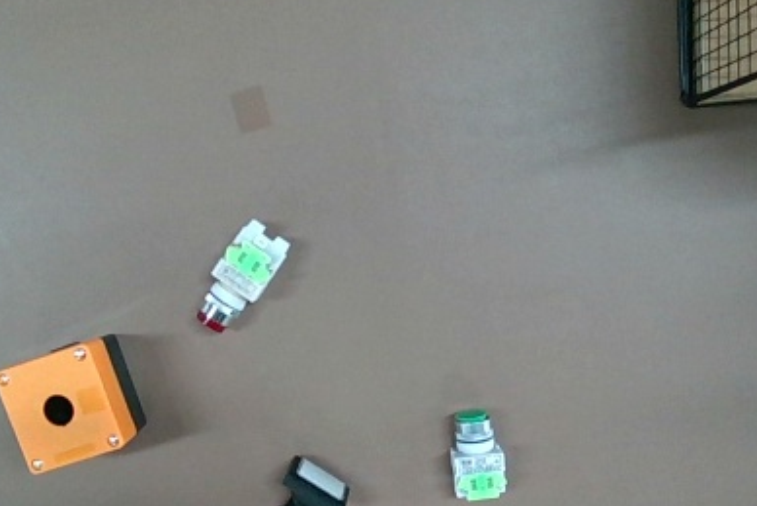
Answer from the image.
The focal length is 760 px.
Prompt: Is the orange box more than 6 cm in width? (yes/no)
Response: Yes

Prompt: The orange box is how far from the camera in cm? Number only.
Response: 52.1

